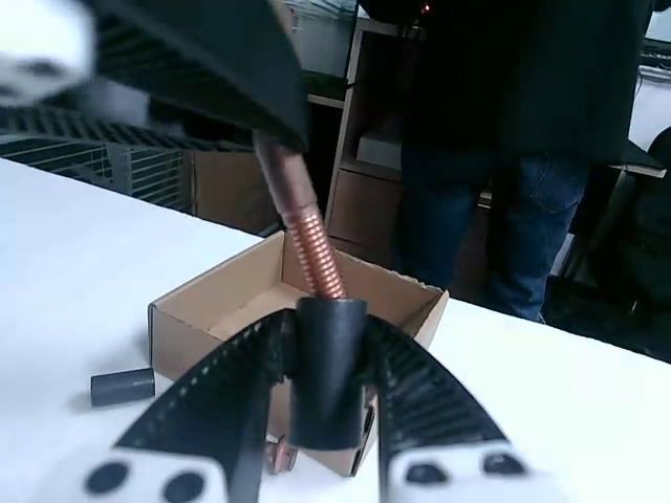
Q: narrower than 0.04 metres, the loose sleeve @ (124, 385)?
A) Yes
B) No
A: A
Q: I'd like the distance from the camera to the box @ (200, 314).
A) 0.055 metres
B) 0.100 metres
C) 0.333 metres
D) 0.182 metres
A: C
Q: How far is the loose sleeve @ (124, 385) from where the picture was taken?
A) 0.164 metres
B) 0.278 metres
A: B
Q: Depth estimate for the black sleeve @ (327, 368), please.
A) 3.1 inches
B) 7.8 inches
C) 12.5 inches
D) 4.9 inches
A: D
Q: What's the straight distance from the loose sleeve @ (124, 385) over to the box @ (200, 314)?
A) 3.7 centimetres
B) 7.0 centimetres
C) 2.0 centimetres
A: B
